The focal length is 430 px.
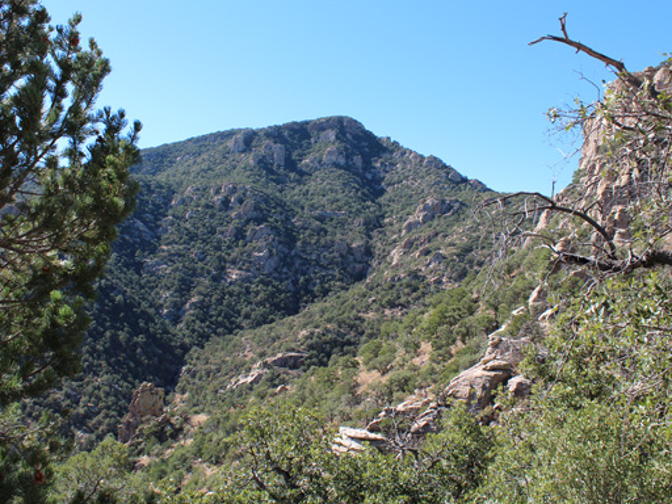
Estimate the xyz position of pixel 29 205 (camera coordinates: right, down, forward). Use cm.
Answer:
(-370, -56, 517)

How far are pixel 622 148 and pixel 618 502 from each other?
6189 millimetres

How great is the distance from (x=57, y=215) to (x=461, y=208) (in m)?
76.5

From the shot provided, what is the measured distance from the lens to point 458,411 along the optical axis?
12.3m

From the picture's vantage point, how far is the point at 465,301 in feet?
121

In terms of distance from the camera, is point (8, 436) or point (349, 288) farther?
point (349, 288)

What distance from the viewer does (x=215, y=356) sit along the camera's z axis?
187 ft

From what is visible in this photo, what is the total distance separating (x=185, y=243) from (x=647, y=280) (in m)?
80.2

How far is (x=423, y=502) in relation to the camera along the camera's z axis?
9.98m

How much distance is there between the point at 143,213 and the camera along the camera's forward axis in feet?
260

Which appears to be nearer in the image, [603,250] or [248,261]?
[603,250]

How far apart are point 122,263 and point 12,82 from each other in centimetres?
7024

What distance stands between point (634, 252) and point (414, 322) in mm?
40716

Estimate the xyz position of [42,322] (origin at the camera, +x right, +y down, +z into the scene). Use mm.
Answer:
(-3217, 771, 4705)

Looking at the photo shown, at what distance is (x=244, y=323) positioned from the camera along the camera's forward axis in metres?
66.3

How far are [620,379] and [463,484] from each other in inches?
335

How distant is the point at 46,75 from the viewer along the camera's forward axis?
4.50 metres

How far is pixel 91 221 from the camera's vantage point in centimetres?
478

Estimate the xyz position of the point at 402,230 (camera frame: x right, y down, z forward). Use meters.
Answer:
(12.30, -4.01, 80.00)

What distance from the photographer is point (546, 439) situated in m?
8.51

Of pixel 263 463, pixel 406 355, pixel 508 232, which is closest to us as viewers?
pixel 508 232

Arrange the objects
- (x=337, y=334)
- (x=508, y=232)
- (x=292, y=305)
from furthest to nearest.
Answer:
(x=292, y=305), (x=337, y=334), (x=508, y=232)

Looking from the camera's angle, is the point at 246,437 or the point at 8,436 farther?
the point at 246,437
